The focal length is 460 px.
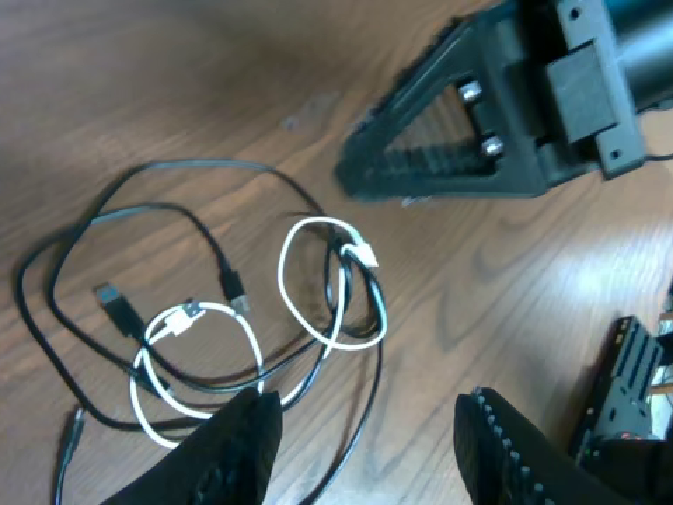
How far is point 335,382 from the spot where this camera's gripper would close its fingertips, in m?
0.293

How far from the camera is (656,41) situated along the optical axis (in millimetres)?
142

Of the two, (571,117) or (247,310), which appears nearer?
(571,117)

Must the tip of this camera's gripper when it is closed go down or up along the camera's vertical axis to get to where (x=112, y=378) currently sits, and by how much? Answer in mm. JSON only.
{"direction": "down", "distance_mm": 51}

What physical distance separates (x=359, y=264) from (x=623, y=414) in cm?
33.3

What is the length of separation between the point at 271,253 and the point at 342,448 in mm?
169

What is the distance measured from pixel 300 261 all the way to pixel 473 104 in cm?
26.4

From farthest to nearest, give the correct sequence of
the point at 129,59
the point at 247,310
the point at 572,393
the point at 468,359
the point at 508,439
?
1. the point at 572,393
2. the point at 468,359
3. the point at 129,59
4. the point at 247,310
5. the point at 508,439

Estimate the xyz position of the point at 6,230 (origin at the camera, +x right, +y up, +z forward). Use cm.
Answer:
(-22.1, 1.5, 31.9)

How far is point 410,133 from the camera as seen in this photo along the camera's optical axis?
172mm

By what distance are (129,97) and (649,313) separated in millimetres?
662

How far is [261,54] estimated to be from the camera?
457 mm

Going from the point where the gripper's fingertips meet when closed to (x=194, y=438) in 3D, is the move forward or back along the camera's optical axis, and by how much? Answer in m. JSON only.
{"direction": "back", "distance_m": 0.023}

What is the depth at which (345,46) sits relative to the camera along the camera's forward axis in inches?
20.06

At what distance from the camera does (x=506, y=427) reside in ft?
0.239

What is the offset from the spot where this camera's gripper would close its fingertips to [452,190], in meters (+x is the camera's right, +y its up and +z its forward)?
(0.038, 0.057, 0.075)

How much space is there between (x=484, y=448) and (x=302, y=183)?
0.366 m

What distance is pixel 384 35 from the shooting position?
21.39 inches

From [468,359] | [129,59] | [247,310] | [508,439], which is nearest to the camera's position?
[508,439]

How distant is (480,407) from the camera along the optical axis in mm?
85

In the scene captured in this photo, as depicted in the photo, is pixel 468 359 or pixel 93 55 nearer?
pixel 93 55

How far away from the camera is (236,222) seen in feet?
1.275

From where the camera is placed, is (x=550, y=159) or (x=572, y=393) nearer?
(x=550, y=159)

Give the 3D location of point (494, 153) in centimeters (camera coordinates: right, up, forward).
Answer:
(5.7, 3.5, 16.0)

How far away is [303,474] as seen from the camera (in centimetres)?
34.4

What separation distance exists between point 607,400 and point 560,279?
5.68 inches

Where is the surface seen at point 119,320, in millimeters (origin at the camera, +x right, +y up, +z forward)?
(-150, -47, 327)
